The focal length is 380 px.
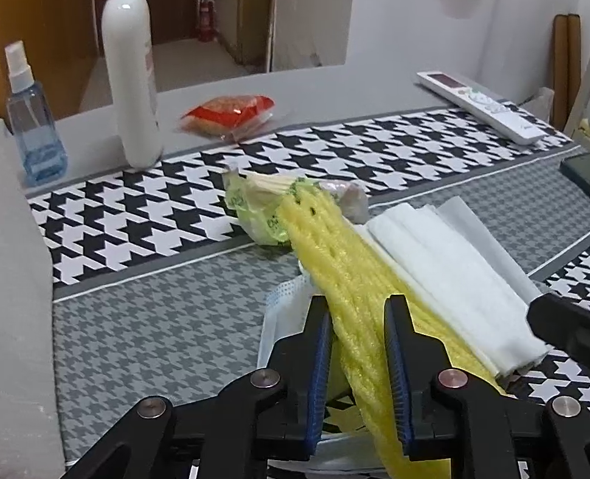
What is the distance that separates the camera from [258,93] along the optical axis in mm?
413

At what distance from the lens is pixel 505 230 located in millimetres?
250

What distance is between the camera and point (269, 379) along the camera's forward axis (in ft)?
0.27

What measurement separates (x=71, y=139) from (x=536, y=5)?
2.09 m

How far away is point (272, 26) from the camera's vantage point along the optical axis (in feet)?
6.01

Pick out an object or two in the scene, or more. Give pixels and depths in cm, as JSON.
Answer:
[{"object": "worktop", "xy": [159, 327], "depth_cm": 19.5}]

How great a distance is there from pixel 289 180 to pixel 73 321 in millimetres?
159

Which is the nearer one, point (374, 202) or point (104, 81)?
point (374, 202)

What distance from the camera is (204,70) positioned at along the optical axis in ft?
8.38

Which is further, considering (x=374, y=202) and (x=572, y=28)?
(x=572, y=28)

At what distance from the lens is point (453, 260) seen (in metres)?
0.18

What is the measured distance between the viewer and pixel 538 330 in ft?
0.37

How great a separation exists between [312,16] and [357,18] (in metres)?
0.34

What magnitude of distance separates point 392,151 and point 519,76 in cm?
192.8

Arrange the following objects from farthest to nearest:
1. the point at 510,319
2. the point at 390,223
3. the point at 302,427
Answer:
the point at 390,223
the point at 510,319
the point at 302,427

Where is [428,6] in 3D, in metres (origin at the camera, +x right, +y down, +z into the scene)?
(0.502, -0.926, 1.210)

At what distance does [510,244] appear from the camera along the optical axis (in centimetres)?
23.8

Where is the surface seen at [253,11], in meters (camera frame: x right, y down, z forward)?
(-0.355, -1.615, 2.333)
